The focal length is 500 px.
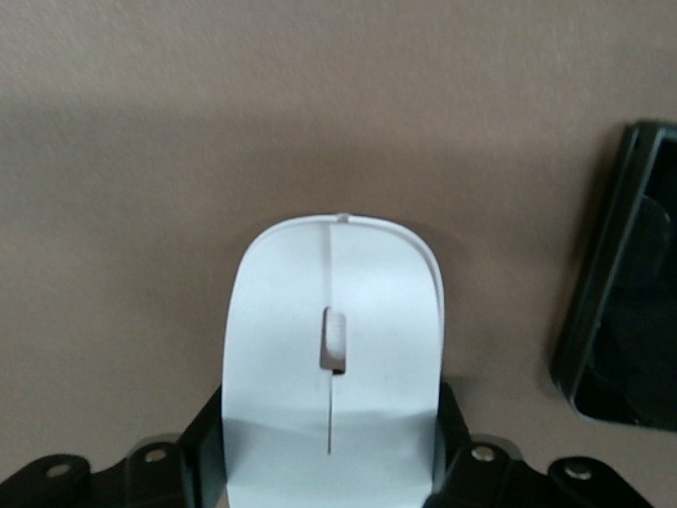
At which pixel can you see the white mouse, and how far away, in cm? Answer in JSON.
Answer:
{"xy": [332, 301], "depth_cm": 12.3}

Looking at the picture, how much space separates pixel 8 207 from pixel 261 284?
0.247 ft

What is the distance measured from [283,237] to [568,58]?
86mm

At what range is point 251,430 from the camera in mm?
128

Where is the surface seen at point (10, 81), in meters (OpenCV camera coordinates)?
(-0.084, -0.044, 0.130)

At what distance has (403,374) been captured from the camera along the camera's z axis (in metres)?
0.12

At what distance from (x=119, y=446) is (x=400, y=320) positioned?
3.96 inches

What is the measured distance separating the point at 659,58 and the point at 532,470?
107 millimetres

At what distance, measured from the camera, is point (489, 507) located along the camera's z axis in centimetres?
9.1

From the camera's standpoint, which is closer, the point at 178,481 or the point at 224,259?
the point at 178,481

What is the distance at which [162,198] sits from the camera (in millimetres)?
137

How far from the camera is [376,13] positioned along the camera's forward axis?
0.400ft

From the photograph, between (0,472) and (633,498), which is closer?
(633,498)

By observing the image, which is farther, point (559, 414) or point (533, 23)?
point (559, 414)

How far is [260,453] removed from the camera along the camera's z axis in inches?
5.10

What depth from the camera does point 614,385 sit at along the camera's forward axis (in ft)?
0.45

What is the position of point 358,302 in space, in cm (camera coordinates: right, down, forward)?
(0.5, 1.2, 12.2)

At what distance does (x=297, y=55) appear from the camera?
12.5 cm
